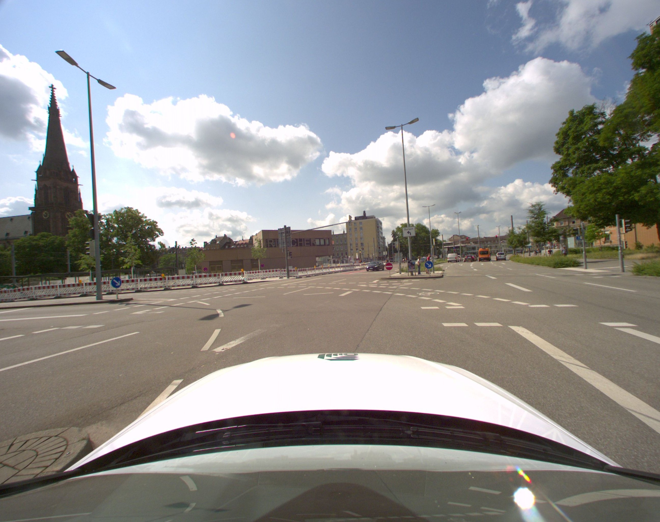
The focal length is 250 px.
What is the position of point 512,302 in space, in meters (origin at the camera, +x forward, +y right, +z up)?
(7.72, 5.58, -1.33)

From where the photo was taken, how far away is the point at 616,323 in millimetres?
5092

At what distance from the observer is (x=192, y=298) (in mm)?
12565

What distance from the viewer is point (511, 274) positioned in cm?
1796

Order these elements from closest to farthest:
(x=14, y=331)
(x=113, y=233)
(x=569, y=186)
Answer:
(x=14, y=331), (x=569, y=186), (x=113, y=233)

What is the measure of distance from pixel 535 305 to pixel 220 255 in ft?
126

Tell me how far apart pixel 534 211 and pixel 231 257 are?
131ft

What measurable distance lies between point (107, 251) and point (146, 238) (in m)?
11.8

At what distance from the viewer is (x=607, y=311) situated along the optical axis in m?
6.03

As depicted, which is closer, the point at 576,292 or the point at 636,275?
the point at 576,292

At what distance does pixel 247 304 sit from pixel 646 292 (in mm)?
13898

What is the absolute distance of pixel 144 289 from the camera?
21080 millimetres

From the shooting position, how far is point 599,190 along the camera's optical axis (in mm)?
21793

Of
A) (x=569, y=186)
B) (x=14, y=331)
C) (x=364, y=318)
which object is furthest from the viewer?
(x=569, y=186)

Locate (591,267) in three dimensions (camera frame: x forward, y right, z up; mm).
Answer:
(19105, 19898, -635)

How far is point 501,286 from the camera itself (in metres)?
11.4

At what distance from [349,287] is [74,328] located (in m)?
10.7

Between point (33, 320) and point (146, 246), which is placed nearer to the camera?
point (33, 320)

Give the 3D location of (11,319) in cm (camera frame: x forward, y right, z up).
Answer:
(958, -1254, -228)

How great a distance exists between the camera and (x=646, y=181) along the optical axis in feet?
66.6

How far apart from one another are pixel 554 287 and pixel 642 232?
42270 millimetres

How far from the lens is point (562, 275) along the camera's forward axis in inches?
596

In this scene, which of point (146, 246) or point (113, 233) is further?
point (146, 246)
